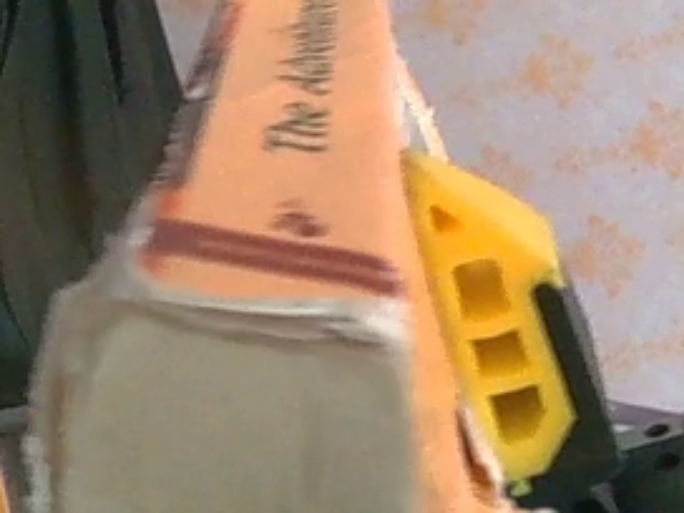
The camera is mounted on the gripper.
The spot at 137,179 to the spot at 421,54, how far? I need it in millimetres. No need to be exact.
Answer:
about 312 mm
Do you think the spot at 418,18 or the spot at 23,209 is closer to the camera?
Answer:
the spot at 23,209
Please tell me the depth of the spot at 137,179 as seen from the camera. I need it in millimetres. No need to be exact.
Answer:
about 518 mm
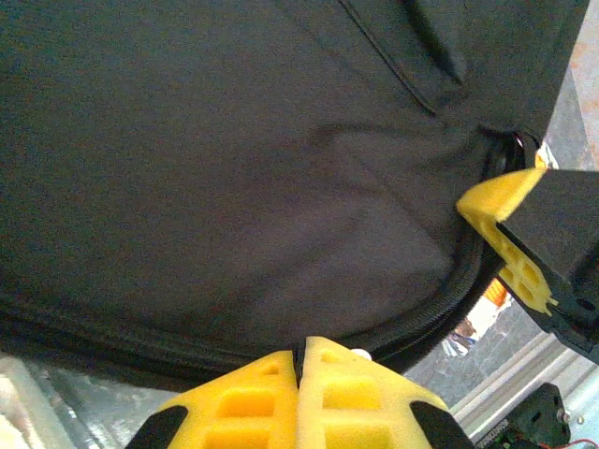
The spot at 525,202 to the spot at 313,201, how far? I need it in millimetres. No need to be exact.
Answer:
about 98 mm
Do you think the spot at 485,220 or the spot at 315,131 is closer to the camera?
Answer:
the spot at 485,220
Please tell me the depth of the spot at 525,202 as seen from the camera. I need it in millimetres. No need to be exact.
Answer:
about 156 mm
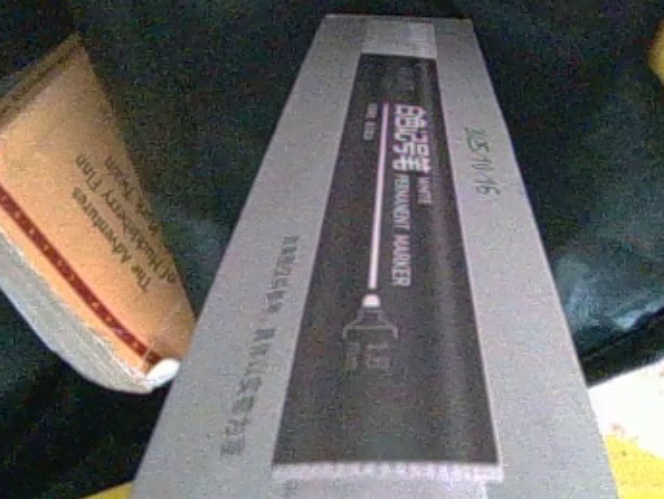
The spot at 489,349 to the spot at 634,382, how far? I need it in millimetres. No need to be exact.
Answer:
about 543 mm
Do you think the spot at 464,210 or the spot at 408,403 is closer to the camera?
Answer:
the spot at 408,403
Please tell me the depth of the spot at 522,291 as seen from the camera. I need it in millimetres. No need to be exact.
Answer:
about 78 mm
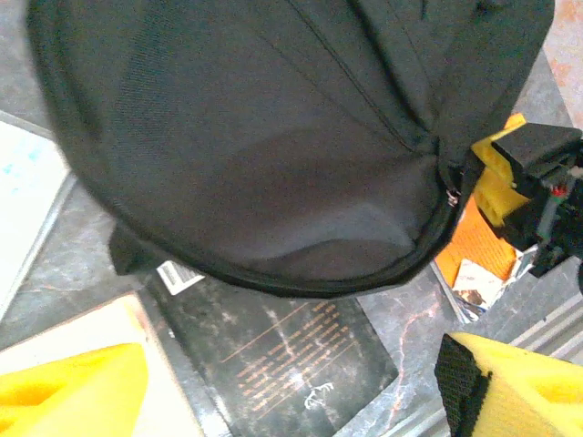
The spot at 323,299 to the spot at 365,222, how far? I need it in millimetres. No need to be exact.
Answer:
about 56 mm
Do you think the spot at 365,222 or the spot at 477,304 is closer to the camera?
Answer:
the spot at 365,222
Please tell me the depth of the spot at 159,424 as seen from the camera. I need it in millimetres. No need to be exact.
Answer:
about 260 mm
